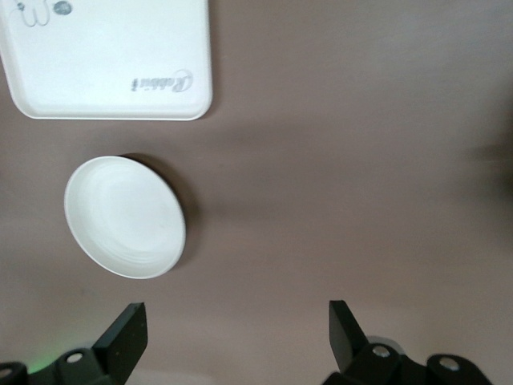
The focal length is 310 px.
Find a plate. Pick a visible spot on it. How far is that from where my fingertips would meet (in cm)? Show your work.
Where the fingertips would meet: pixel (238, 306), depth ~ 16.4 cm
Plate: pixel (125, 220), depth ~ 48.3 cm
Forward = object depth - fingertip depth = 48.3 - 16.4 = 31.9 cm
Right of the fingertips ~ -19.7 cm
Down from the fingertips ~ -1.8 cm
Distance = sqrt(forward**2 + right**2 + down**2) = sqrt(31.9**2 + (-19.7)**2 + (-1.8)**2) = 37.5 cm
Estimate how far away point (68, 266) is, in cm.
54.6
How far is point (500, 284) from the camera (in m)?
0.396
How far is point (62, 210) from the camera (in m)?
0.507
